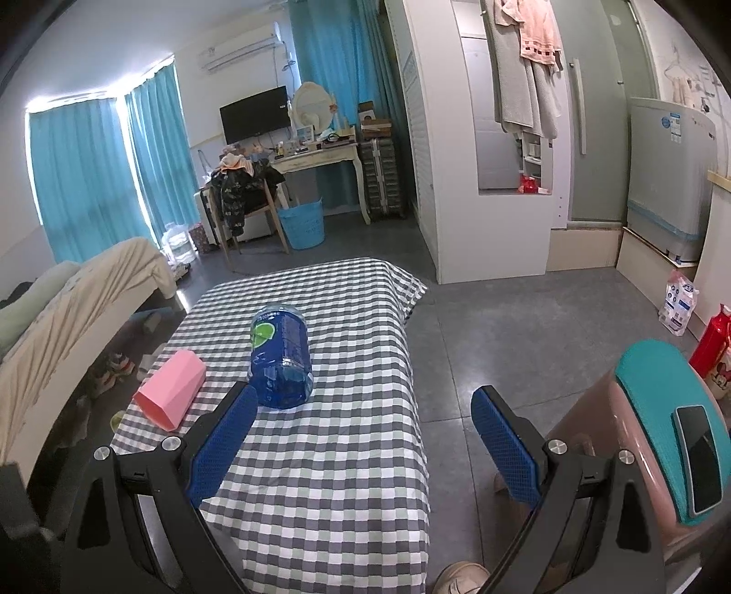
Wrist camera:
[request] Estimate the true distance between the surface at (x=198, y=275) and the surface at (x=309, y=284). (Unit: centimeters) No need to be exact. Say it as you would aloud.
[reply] two hundred sixteen centimetres
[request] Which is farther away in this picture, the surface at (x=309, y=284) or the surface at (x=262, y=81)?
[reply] the surface at (x=262, y=81)
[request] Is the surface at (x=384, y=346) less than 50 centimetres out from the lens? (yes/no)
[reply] yes
